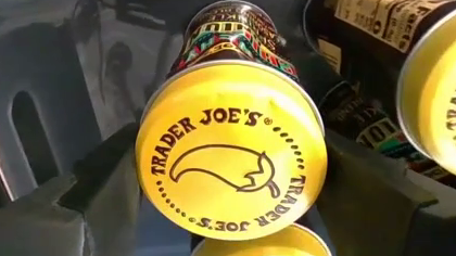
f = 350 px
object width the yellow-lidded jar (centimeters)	4.6
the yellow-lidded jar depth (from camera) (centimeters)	8.3
